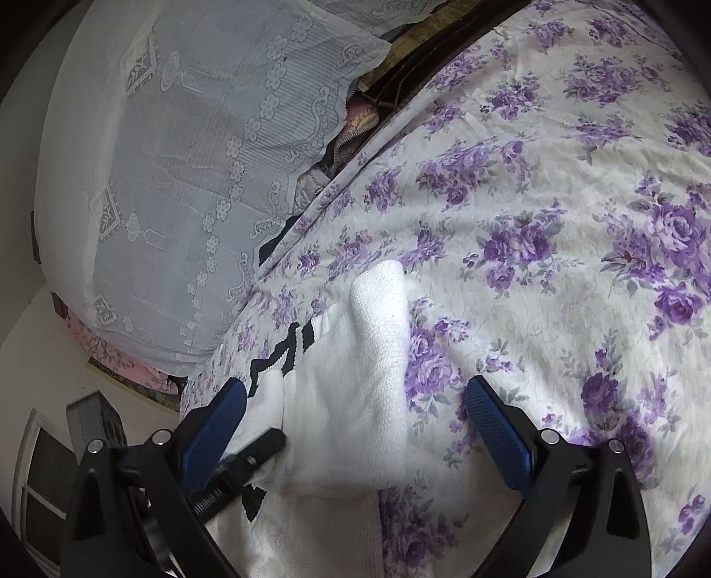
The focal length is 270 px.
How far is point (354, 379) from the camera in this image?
16.9cm

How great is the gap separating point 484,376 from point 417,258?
110mm

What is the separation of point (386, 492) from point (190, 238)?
73.9cm

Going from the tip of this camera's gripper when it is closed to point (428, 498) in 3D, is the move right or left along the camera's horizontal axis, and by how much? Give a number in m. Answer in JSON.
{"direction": "right", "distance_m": 0.030}

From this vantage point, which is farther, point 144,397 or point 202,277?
point 144,397

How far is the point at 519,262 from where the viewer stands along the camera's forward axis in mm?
119

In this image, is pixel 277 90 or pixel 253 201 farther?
pixel 253 201

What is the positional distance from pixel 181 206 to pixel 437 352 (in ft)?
2.304

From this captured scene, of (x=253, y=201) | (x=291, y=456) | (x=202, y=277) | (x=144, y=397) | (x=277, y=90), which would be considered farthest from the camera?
(x=144, y=397)

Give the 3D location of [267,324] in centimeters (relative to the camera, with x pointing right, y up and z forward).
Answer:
(-15.3, -3.7, 44.8)

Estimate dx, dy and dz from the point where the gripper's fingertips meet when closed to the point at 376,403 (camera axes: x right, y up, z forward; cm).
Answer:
(0.9, -1.8, 1.2)

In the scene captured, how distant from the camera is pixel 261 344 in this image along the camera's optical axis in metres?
0.446

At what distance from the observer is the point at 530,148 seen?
0.130 m

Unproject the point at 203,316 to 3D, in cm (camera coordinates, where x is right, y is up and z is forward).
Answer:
(-50.6, -4.4, 79.8)

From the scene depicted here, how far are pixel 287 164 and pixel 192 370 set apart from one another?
38.88 inches

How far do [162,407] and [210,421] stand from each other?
79.07 inches

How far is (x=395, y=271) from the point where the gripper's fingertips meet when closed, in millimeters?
84

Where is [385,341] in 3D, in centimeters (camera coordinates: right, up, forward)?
(1.6, -2.2, 15.6)

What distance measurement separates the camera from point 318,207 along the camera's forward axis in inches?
14.87

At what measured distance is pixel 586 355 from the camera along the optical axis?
0.073 m

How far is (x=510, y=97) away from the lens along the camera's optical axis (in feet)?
0.515

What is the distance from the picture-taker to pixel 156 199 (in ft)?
1.762

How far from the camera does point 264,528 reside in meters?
0.164

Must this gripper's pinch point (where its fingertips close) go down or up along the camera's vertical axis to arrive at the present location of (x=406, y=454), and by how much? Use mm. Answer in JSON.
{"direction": "down", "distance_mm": 35}

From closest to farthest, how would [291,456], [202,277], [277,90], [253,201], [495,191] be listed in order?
[495,191] → [291,456] → [277,90] → [253,201] → [202,277]

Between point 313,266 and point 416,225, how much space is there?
18.4 cm

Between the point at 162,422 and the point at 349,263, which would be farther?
the point at 162,422
